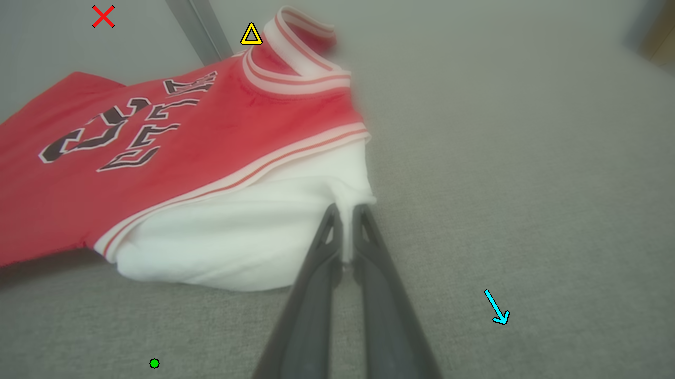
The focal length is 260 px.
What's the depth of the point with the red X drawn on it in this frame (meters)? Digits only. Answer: 0.469
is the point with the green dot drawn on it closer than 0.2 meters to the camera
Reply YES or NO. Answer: YES
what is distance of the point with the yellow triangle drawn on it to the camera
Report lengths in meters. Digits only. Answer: 0.527
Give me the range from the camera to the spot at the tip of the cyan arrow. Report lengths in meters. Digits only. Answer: 0.112
